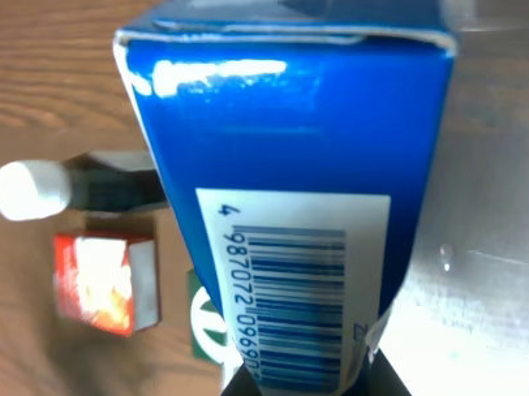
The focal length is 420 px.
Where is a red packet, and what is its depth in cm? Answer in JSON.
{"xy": [106, 265], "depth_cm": 30.3}
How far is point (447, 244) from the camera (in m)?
0.225
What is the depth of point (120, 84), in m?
0.323
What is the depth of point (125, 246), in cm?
29.7
